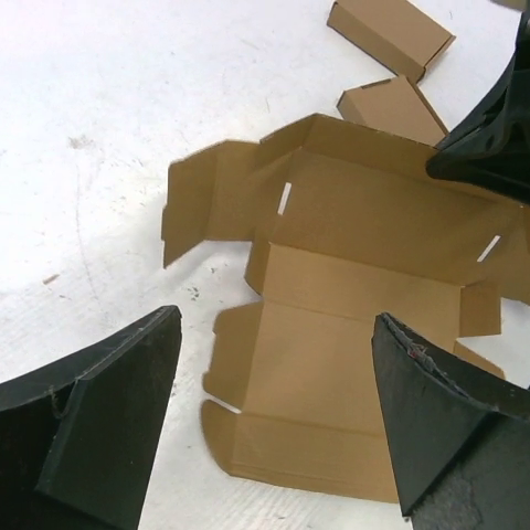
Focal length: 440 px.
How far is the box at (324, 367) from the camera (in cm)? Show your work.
Real size: about 24.9 cm
Endpoints: (265, 482), (425, 174)
Size in the image = sqrt((425 - 265)^2 + (482 - 174)^2) = 347 px
Distance from the camera = focal length * real size / size in the image = 440 * 24.9 / 347 = 31.6 cm
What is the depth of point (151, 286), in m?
0.356
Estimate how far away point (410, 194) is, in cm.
30.8
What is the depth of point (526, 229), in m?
0.310
